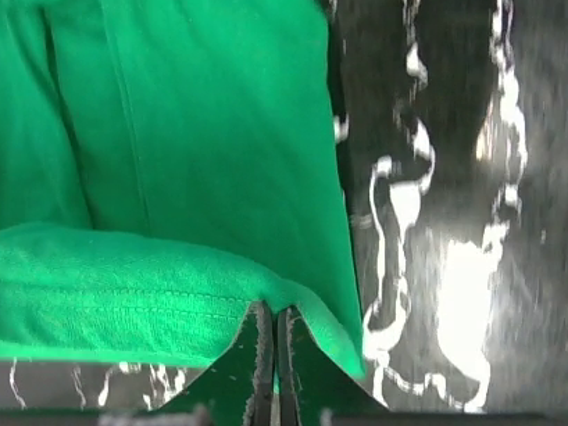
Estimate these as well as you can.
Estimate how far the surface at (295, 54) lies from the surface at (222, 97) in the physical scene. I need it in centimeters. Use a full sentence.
A string stretched from the surface at (222, 97) to the surface at (295, 54) would measure 3.9 cm.
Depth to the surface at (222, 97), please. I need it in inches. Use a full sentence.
In this image, the depth of the surface at (222, 97) is roughly 10.1 in.
